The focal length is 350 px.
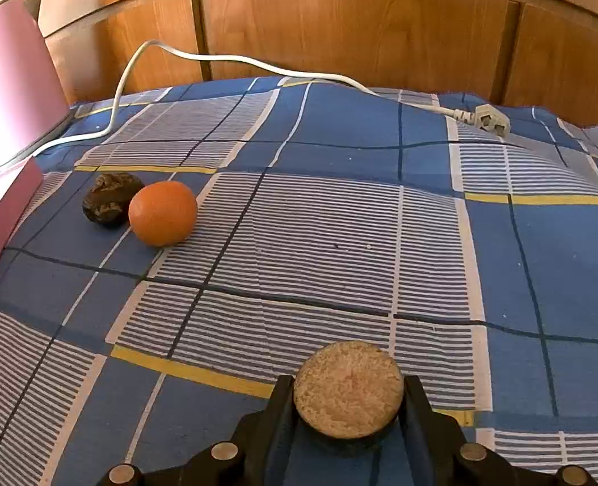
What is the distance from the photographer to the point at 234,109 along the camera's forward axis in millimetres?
340

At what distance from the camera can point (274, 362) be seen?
135mm

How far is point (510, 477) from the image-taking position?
53 millimetres

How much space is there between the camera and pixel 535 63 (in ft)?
1.02

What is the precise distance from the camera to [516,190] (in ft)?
0.67

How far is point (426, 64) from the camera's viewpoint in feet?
1.18

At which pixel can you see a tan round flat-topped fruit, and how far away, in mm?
(348,396), 97 mm

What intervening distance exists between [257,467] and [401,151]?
234 millimetres

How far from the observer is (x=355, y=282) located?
165mm

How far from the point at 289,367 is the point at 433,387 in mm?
58

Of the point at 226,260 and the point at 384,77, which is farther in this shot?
the point at 384,77

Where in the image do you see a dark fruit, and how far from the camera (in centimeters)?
[109, 206], 20.5 centimeters

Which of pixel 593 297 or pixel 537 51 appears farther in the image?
pixel 537 51

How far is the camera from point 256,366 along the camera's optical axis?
5.29 inches

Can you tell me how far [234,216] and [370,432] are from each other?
0.15 m

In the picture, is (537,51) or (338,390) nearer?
(338,390)

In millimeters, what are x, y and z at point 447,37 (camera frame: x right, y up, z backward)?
(160, 249, -330)

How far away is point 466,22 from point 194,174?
0.34 metres

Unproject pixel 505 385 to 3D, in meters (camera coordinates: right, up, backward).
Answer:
(0.084, -0.057, -0.116)

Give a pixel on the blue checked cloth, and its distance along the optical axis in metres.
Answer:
(526, 265), 0.164 metres
